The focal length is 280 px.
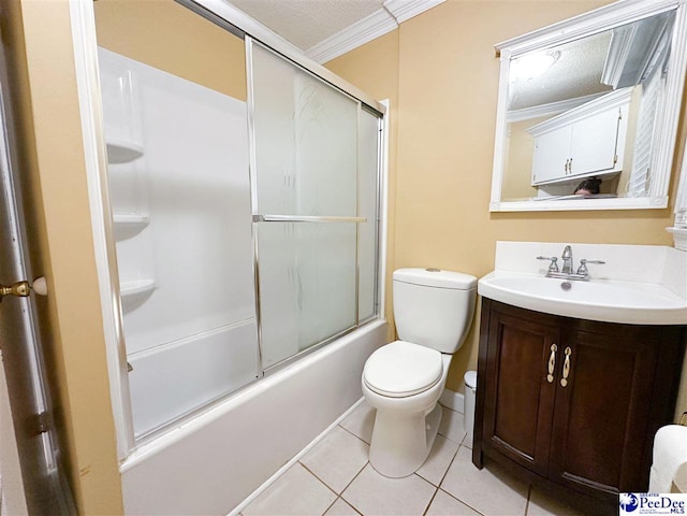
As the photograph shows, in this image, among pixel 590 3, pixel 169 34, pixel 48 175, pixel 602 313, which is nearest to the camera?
pixel 48 175

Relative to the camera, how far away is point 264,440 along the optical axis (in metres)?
1.15

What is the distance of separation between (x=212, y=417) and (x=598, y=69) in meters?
2.06

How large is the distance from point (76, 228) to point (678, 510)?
4.38 feet

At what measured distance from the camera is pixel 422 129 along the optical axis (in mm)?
1614

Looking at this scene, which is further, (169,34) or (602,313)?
(169,34)

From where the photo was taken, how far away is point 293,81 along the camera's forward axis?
1.24 meters

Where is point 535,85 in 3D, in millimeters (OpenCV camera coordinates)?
(897, -807, 1305)

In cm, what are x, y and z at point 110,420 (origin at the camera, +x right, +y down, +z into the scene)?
(-63, 44, 75)

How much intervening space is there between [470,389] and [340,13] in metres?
2.19

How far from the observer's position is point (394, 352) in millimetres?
1435

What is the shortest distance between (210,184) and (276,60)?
827 millimetres

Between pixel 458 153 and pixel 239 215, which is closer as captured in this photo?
pixel 458 153

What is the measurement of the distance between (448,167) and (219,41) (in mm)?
1477

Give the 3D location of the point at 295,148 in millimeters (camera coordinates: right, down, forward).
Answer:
(-229, -523, 1338)

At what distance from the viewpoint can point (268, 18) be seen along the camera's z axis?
5.34 ft

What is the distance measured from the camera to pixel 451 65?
4.86 ft

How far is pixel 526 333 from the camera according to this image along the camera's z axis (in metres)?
1.03

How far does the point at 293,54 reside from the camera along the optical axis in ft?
3.80

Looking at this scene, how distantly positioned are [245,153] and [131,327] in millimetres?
1177

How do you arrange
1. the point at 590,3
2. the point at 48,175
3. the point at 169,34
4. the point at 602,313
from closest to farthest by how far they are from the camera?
the point at 48,175, the point at 602,313, the point at 590,3, the point at 169,34

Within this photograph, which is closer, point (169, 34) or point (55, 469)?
point (55, 469)

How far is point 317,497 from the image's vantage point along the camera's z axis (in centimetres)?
113
